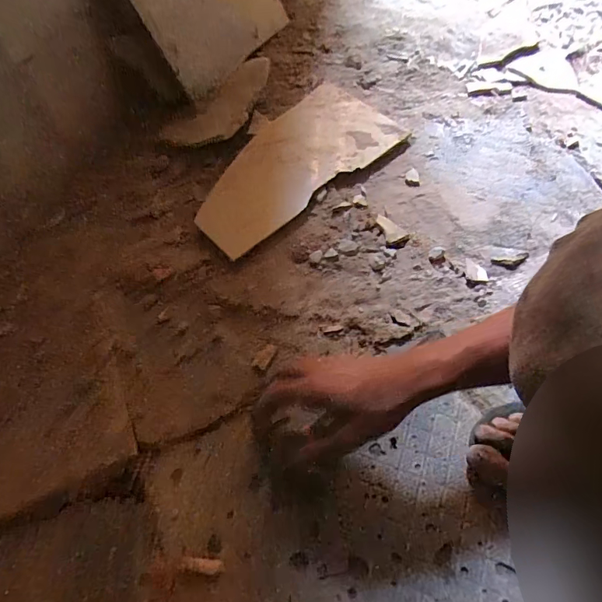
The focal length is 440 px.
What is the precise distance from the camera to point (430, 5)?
96.9 centimetres

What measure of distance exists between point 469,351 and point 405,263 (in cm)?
26.3

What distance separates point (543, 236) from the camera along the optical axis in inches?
25.92

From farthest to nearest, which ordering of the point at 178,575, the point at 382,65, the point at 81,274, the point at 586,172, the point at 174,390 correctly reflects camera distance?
1. the point at 382,65
2. the point at 586,172
3. the point at 81,274
4. the point at 174,390
5. the point at 178,575

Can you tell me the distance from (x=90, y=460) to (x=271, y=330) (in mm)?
268

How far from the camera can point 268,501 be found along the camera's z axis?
1.668 feet

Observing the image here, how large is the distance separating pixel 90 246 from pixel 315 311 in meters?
0.348

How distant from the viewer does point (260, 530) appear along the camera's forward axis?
49.4 cm

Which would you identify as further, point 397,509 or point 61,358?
point 61,358

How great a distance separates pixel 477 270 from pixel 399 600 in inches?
16.40

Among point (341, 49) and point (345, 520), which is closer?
point (345, 520)

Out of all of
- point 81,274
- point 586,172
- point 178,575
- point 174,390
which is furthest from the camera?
point 586,172

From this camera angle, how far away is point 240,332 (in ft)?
1.985

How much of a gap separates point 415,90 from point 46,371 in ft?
2.582

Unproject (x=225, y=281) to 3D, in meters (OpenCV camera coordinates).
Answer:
(-0.106, -0.029, 0.630)

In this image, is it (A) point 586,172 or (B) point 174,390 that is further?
(A) point 586,172

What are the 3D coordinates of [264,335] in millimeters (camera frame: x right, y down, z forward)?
(-50, 46, 603)

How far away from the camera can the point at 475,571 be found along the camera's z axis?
0.466 metres

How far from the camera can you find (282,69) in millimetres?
851

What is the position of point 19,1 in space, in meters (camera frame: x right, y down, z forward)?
(-0.443, -0.472, 0.685)

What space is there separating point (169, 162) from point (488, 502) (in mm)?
672

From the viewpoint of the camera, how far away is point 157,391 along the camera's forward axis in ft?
1.889

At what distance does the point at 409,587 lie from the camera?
465mm
